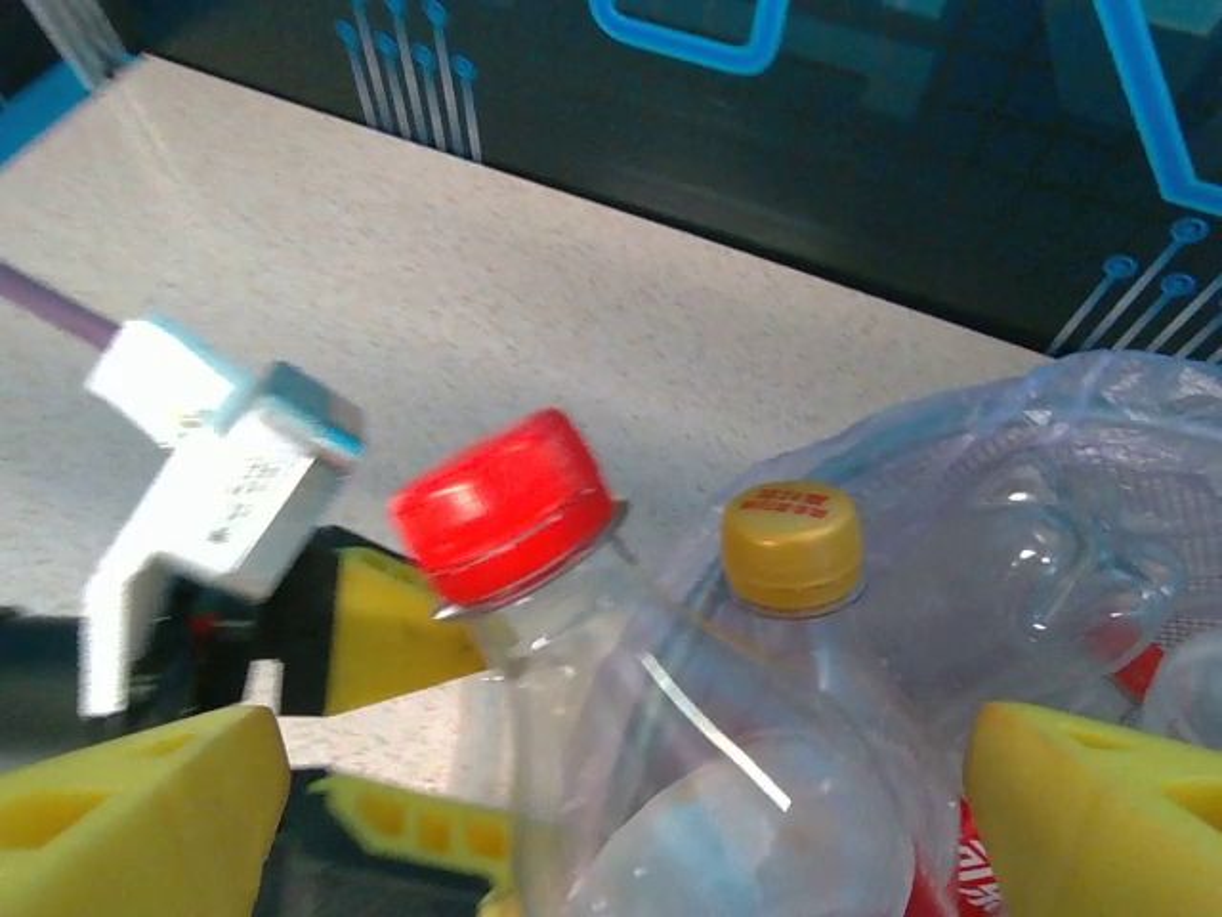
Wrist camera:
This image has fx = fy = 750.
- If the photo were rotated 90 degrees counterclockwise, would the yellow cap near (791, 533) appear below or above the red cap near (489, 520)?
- Above
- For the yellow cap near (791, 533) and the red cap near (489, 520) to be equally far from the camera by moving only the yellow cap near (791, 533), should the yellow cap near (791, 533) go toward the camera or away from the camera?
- Toward the camera
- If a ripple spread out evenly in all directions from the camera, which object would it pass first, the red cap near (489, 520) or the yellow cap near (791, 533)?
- The red cap
